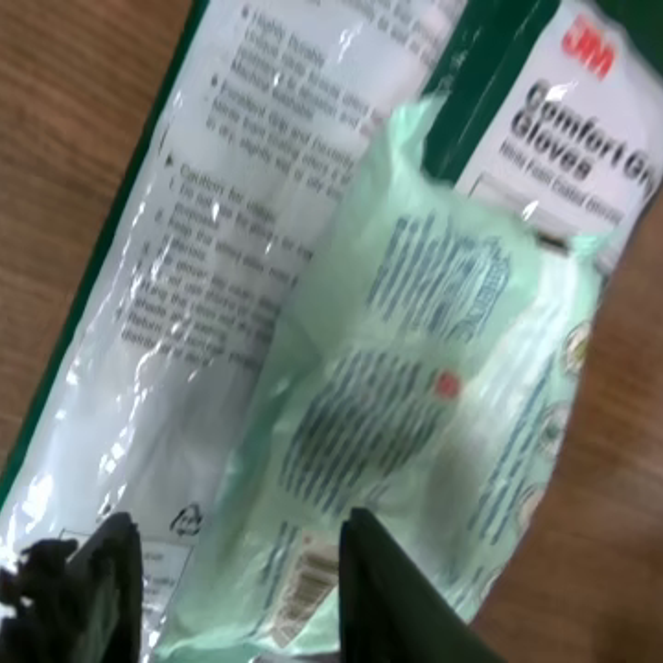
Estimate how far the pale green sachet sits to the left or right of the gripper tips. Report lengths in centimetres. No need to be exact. right 3 cm
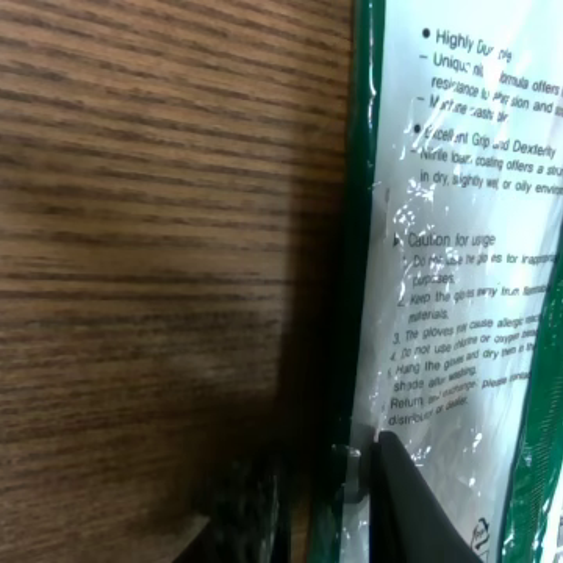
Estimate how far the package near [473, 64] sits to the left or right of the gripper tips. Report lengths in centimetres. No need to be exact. right 3 cm
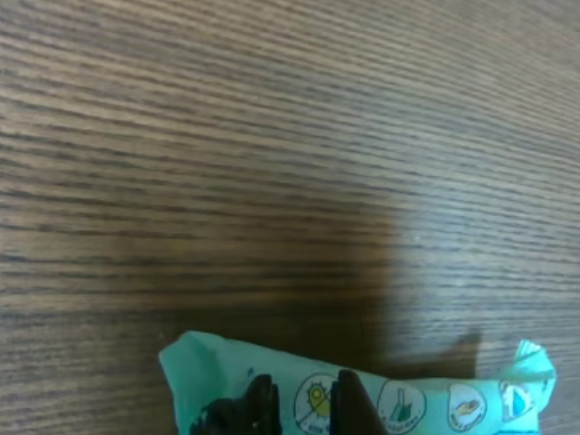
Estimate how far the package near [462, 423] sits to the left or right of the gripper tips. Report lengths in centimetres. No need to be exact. right 4 cm
